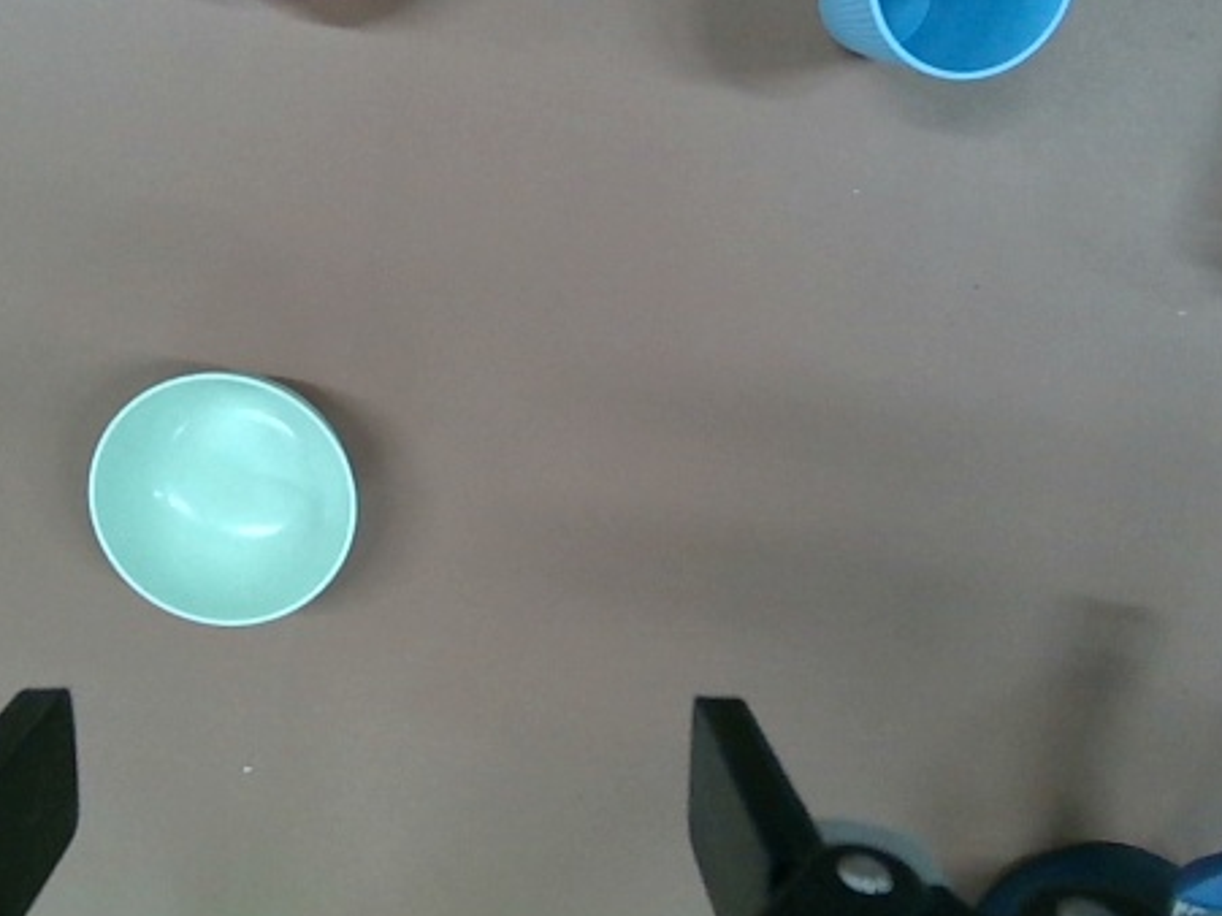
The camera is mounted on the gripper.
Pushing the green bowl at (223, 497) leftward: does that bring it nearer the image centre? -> no
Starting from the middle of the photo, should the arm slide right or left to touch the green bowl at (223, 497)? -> left
